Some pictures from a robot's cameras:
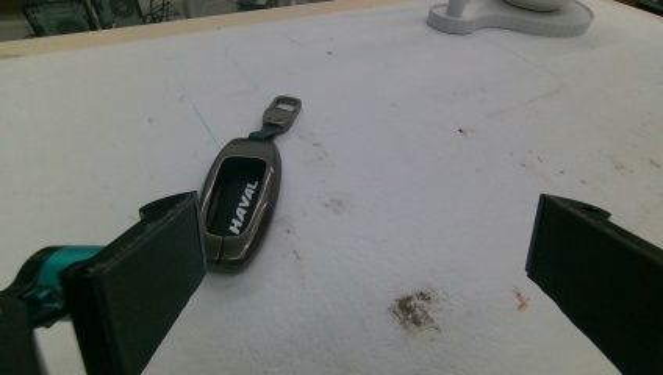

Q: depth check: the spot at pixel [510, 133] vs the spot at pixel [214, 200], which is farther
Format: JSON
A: {"result": "spot at pixel [510, 133]"}
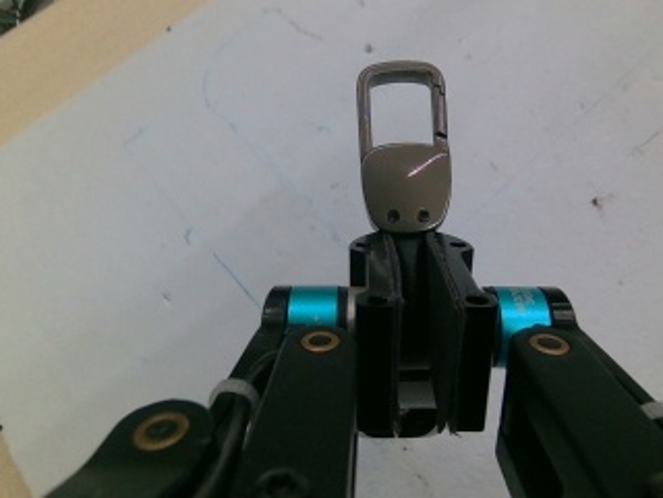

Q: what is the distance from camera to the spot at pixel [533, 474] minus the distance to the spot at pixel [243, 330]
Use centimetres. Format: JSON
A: {"result_cm": -16.1}
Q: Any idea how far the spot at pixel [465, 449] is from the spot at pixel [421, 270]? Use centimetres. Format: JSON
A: {"result_cm": 14.3}
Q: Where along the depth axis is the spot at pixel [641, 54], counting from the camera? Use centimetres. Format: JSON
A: {"result_cm": 25.2}
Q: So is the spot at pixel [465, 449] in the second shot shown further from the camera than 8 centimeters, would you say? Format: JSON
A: {"result": true}
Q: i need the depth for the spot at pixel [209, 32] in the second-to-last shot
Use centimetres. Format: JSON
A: {"result_cm": 35.3}
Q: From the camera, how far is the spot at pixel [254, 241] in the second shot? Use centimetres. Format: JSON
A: {"result_cm": 23.7}
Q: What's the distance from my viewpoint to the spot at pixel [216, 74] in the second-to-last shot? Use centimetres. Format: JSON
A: {"result_cm": 29.1}
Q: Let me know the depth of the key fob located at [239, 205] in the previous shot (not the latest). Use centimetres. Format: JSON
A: {"result_cm": 17.7}
